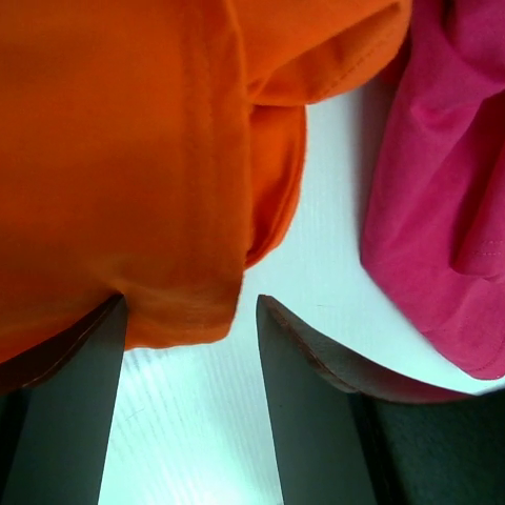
My fingers vs the orange t-shirt at pixel <62, 155>: how far apart, left to right?
1. left 36 mm
2. right 36 mm
1.
My fingers vs the pink t-shirt at pixel <446, 244>: how far apart, left to right?
1. left 128 mm
2. right 128 mm
2.
Quick check: fingertips to the orange t-shirt at pixel <62, 155>, along the approach axis, how far?
1. 15 mm
2. 32 mm
1.
How far ahead along the tool axis is the pink t-shirt at pixel <446, 244> from the TCP?
1. 25 mm
2. 54 mm
2.
